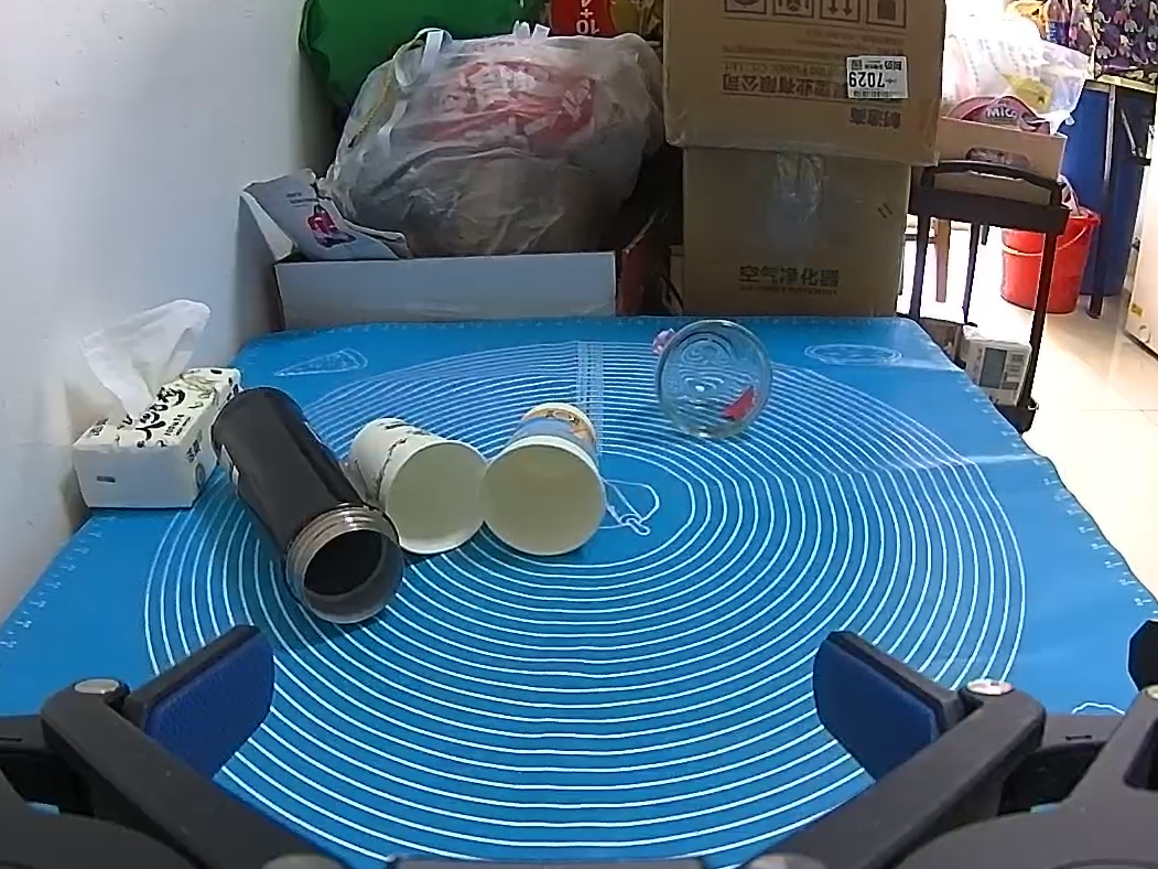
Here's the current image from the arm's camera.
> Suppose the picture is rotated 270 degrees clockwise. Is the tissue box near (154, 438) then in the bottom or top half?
bottom
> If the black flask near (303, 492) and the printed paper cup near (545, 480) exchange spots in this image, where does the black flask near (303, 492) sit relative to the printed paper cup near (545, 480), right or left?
right
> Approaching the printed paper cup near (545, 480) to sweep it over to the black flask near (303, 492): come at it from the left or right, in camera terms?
right
